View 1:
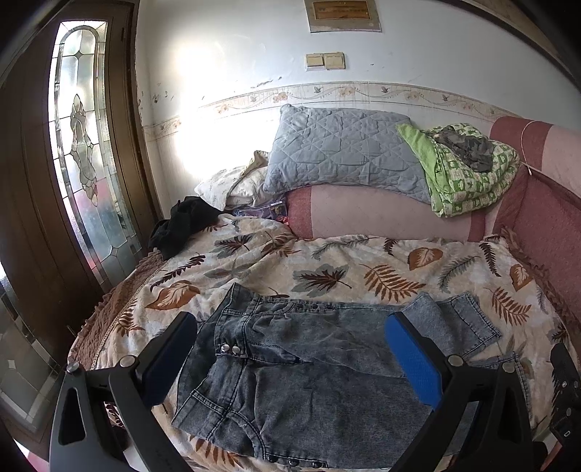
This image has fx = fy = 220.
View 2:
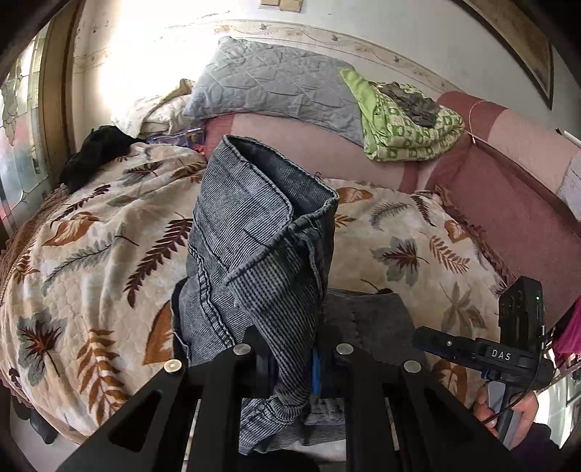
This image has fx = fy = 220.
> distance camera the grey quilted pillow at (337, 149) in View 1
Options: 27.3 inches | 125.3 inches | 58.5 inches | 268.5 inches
27.3 inches
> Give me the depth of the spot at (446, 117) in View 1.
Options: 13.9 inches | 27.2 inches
27.2 inches
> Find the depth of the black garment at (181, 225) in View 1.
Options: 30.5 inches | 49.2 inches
30.5 inches
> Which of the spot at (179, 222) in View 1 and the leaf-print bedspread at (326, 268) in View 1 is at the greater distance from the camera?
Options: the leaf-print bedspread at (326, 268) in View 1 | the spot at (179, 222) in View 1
the spot at (179, 222) in View 1
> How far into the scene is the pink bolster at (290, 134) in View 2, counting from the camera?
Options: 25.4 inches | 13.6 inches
25.4 inches
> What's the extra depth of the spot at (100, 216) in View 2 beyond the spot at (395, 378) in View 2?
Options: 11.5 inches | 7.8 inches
11.5 inches
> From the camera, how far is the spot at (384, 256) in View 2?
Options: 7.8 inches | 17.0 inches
17.0 inches
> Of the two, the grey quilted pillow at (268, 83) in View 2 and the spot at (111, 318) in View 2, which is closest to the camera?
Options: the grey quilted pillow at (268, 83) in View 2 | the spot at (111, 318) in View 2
the spot at (111, 318) in View 2
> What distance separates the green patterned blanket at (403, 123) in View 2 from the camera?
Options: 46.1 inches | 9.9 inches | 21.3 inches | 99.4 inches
21.3 inches
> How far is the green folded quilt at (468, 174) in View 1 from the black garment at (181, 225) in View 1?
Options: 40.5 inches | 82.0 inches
40.5 inches
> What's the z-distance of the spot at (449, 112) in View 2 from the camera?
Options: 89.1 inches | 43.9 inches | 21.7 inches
21.7 inches
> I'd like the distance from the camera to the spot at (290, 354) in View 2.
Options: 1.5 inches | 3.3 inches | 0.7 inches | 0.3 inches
3.3 inches
